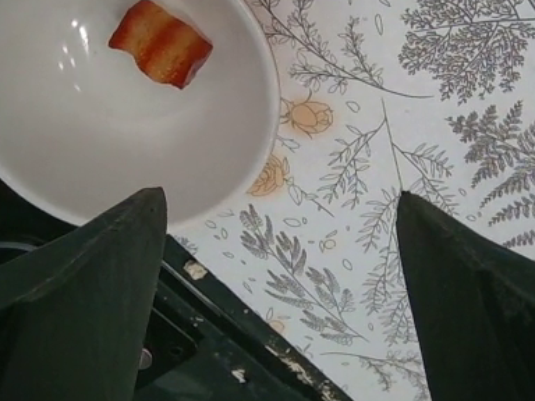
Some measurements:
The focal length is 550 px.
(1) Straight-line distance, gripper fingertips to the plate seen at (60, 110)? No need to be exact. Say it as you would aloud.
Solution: Thirteen centimetres
